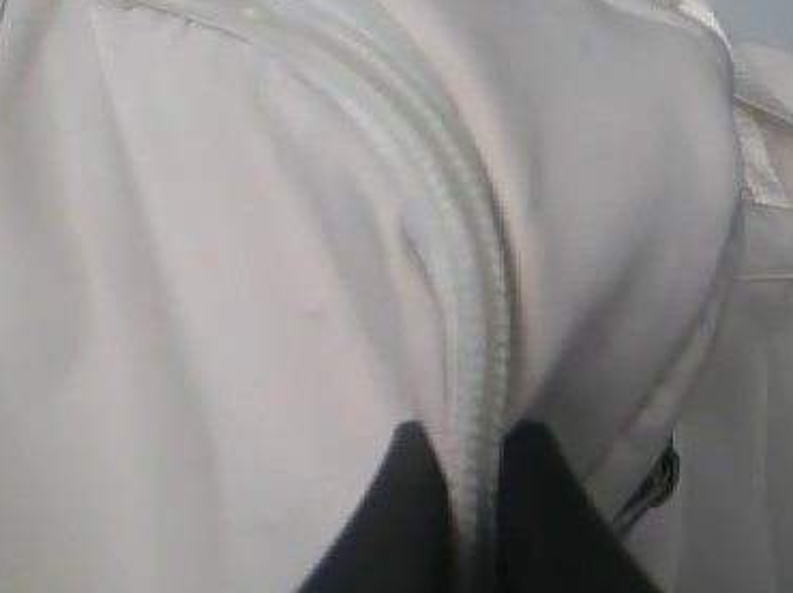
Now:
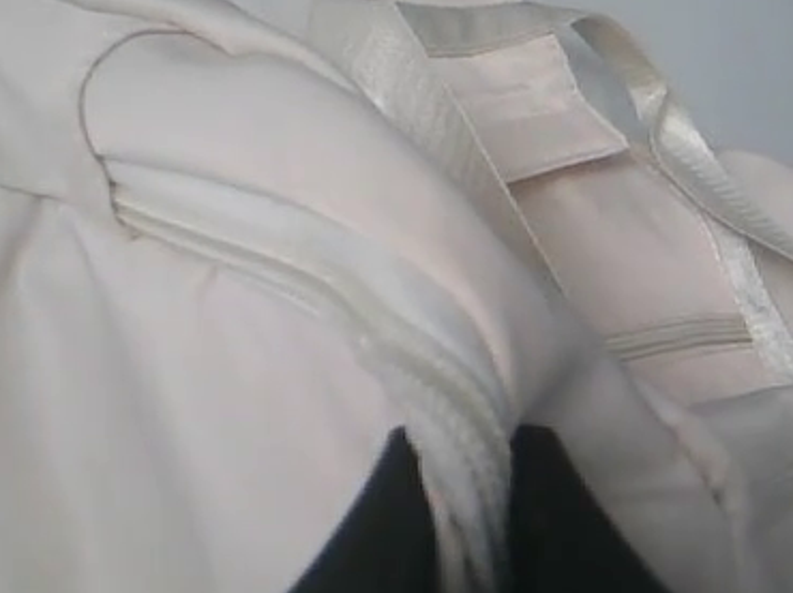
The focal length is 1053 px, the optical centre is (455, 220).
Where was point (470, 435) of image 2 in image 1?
moved
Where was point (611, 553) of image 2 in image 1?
on the gripper
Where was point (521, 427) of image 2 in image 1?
on the gripper
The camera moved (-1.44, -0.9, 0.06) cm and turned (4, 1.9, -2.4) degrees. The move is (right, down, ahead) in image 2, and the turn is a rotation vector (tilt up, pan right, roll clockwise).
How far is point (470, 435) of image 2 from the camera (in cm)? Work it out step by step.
Same point in image 1: it moved, so can't triangulate
Estimated depth ≈ 11.0 cm
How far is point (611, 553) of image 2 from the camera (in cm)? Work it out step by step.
Same point in image 1: it moves with the camera, so can't triangulate
Estimated depth ≈ 8.7 cm
